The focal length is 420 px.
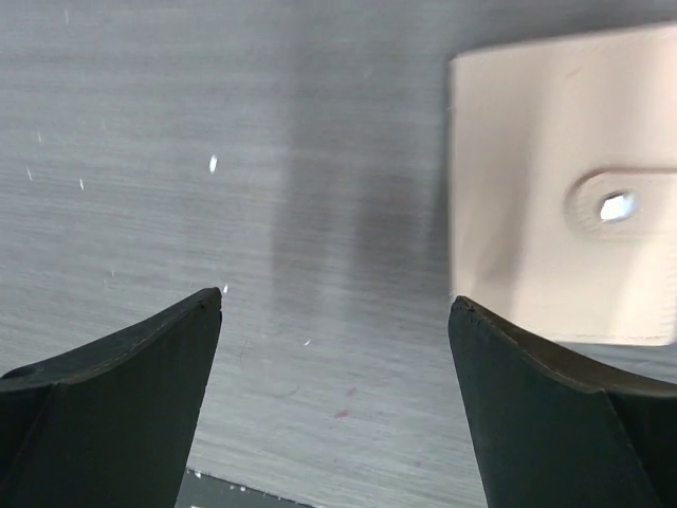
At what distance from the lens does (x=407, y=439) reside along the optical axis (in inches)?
8.05

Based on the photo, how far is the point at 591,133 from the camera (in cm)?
14.0

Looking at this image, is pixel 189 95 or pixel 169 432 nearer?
pixel 169 432

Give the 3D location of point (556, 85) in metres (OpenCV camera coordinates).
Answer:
(0.075, -0.058, 0.142)

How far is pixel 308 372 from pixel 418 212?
9.8 centimetres

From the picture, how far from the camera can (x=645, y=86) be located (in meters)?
0.132

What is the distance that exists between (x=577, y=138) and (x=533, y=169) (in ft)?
0.056

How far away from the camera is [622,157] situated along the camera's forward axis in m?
0.137

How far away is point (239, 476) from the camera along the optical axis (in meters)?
0.244

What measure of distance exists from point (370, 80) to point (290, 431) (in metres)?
0.179

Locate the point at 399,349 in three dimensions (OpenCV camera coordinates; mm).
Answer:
(27, 44, 191)

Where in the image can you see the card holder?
(561, 191)

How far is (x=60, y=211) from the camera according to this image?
22.1cm

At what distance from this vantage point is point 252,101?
17.4cm

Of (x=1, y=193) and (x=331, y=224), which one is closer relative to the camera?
(x=331, y=224)

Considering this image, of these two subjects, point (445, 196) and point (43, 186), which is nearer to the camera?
point (445, 196)

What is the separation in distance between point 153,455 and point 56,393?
0.043 metres

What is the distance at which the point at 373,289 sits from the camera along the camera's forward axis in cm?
18.5
